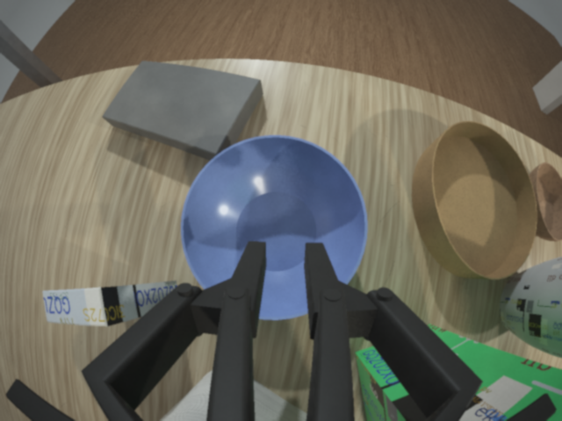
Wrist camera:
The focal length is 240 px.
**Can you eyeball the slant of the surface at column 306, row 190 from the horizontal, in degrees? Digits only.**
38

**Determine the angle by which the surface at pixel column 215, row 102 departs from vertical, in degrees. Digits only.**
90

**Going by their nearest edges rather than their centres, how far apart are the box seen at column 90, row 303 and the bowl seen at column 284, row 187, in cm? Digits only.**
3

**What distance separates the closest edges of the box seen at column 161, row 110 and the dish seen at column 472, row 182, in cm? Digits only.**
14

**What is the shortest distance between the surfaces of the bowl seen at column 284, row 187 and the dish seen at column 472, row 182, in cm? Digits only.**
5

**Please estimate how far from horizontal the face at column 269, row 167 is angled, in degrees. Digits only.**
49

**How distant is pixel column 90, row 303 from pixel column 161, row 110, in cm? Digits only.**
15

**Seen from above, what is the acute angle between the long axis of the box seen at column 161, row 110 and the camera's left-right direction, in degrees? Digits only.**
23

